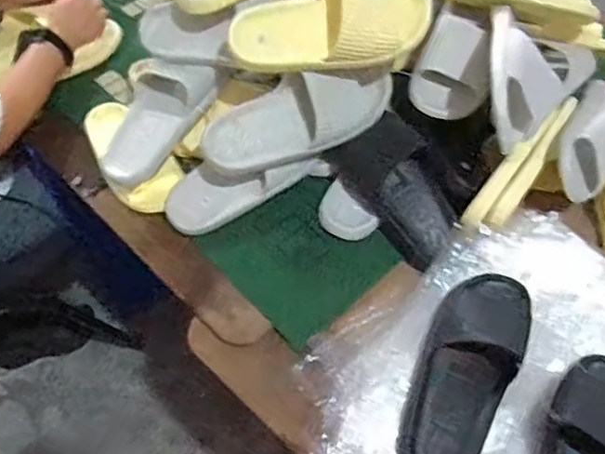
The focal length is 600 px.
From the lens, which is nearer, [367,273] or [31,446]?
[367,273]

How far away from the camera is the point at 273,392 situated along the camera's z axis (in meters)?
0.742

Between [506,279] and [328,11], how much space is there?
1.337 ft

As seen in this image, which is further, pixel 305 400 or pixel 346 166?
pixel 346 166

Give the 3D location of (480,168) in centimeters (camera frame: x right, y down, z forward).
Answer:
(24.7, -8.0, 82.4)

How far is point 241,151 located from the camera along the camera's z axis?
813mm

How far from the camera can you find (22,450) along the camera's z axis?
1275mm

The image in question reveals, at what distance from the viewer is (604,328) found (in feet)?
2.360

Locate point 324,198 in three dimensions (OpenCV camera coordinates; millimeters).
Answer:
(33, -41, 868)

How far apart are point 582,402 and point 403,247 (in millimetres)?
292

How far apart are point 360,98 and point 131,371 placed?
86.4 centimetres

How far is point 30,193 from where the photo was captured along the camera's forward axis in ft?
3.493

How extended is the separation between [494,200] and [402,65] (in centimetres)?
25.6

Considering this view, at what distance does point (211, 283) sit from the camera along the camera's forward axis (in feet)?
2.673

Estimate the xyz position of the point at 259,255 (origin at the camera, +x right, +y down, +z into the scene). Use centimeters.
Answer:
(-5.8, 3.9, 83.2)

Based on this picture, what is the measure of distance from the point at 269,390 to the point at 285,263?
0.173m

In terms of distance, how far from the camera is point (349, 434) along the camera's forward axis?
0.671 meters

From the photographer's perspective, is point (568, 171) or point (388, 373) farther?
point (568, 171)

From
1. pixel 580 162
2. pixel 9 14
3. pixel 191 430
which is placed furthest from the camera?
pixel 191 430

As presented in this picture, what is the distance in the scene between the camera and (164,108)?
2.769 ft

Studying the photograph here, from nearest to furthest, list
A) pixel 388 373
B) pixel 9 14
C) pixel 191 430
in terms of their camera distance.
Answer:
pixel 388 373 < pixel 9 14 < pixel 191 430

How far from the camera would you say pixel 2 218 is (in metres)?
1.058

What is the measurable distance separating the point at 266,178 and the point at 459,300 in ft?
1.011
